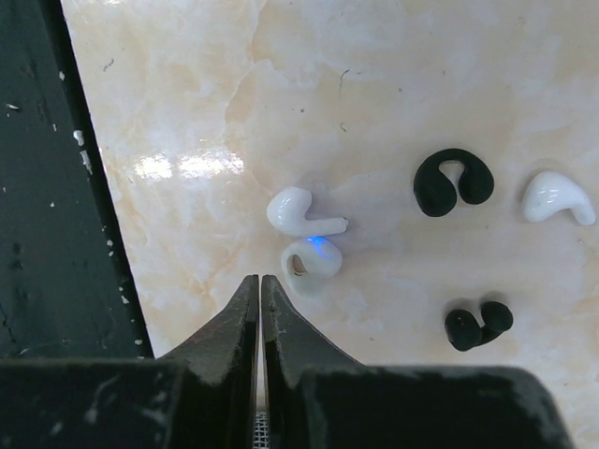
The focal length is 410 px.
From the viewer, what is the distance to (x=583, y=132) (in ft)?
0.48

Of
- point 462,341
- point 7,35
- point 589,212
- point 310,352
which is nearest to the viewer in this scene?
point 310,352

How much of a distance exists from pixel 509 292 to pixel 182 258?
0.14 meters

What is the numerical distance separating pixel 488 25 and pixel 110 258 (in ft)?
0.55

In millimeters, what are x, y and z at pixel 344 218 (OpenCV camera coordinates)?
(18, -2, 161)

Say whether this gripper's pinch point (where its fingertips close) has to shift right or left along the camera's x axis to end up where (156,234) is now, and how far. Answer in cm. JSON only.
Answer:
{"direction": "left", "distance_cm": 4.6}

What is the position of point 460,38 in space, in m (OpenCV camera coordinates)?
(0.051, -0.060, 0.133)

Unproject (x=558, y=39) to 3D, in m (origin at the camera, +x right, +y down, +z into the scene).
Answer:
(0.082, -0.059, 0.133)

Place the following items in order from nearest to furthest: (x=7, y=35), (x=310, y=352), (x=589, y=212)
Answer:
(x=310, y=352) → (x=7, y=35) → (x=589, y=212)

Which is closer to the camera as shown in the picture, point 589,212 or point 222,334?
point 222,334

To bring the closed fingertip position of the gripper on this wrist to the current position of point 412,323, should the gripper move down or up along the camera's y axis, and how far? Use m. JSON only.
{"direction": "down", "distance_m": 0.023}

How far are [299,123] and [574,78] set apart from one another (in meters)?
0.09

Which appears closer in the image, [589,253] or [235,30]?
[235,30]

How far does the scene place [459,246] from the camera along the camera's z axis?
16.7 cm

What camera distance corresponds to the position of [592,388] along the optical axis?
200 millimetres

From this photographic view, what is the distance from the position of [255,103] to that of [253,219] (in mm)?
46

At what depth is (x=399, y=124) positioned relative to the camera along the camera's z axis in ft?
0.48

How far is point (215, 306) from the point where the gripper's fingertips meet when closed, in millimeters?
45

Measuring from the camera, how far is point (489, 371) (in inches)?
1.37

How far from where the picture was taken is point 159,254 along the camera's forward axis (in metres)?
0.17

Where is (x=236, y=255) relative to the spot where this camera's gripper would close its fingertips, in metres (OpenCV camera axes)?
(-0.013, -0.008, 0.022)

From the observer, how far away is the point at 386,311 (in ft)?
0.60

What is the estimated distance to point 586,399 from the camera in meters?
0.20

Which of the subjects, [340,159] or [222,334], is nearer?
[222,334]

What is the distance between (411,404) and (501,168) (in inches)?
5.54

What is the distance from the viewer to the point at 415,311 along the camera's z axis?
0.18 metres

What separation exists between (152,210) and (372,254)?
9.2 cm
